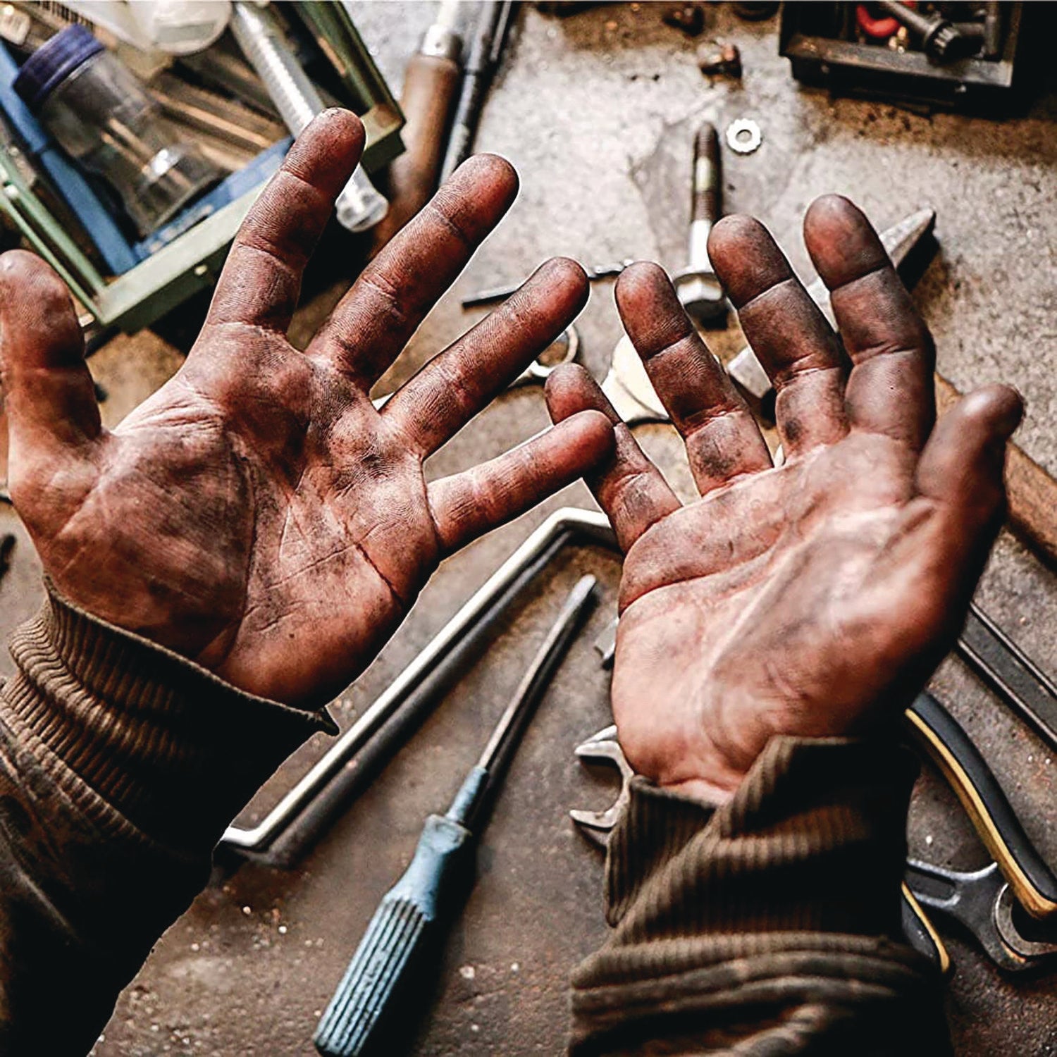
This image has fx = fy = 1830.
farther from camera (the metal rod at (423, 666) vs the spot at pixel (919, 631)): the metal rod at (423, 666)
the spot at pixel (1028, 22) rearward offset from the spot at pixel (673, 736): 0.20 metres
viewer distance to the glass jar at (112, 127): 0.86 metres
